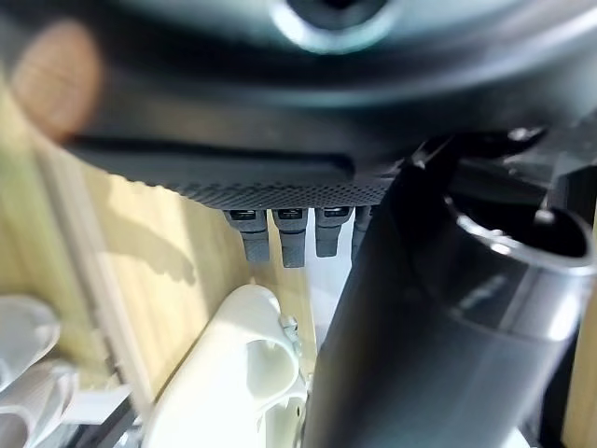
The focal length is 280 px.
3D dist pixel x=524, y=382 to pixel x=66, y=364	54 centimetres
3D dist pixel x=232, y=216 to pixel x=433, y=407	9 centimetres
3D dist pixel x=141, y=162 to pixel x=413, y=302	7 centimetres
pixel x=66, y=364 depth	40 centimetres
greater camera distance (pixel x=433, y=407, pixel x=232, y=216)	Pixel x=232, y=216
